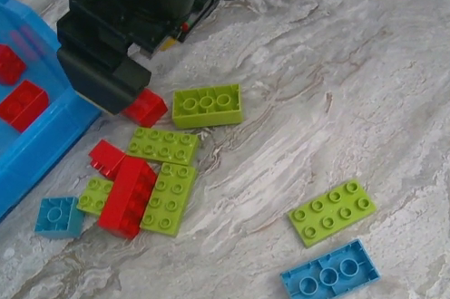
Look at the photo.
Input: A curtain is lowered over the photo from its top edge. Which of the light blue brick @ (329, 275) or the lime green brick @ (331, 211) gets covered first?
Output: the lime green brick
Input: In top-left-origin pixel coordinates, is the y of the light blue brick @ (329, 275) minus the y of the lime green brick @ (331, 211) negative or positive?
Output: positive
